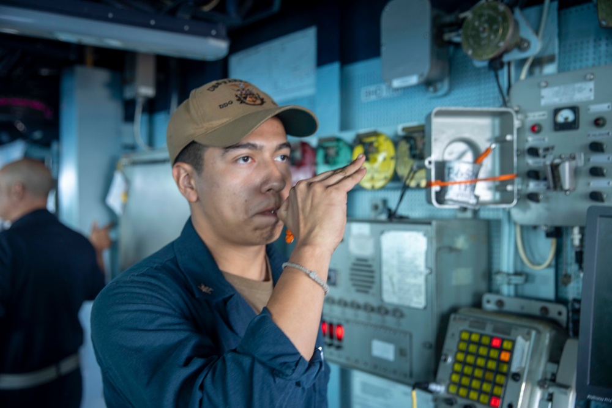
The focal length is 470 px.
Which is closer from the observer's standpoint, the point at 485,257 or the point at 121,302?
the point at 121,302

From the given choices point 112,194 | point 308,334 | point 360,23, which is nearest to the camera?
point 308,334

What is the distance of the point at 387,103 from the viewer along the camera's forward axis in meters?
2.26

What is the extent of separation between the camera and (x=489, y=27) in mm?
1662

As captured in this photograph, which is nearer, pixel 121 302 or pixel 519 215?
pixel 121 302

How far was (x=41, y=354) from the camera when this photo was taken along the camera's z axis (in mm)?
2383

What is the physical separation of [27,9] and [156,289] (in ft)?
5.63

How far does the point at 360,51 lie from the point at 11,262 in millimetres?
2022

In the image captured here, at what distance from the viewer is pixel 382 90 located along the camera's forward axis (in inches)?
89.8

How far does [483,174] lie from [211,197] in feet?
3.33

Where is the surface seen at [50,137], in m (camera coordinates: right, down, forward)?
(-2.71, -0.71, 5.00)

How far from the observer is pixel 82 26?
7.07 feet

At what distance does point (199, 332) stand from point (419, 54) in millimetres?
1411

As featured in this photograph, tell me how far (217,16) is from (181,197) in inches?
42.8

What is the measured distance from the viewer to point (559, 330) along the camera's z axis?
5.08 ft

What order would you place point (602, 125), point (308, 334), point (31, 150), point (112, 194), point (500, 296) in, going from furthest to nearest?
point (31, 150), point (112, 194), point (500, 296), point (602, 125), point (308, 334)

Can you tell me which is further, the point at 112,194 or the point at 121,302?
the point at 112,194

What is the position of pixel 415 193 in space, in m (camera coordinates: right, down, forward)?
(0.50, -0.05, 2.14)

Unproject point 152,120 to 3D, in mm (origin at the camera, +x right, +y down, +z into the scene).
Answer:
(-1289, -705, 3963)

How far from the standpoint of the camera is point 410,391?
85.4 inches

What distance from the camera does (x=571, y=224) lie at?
153cm

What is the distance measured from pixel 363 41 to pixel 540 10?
900mm

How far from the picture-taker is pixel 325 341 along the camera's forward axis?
2051 mm
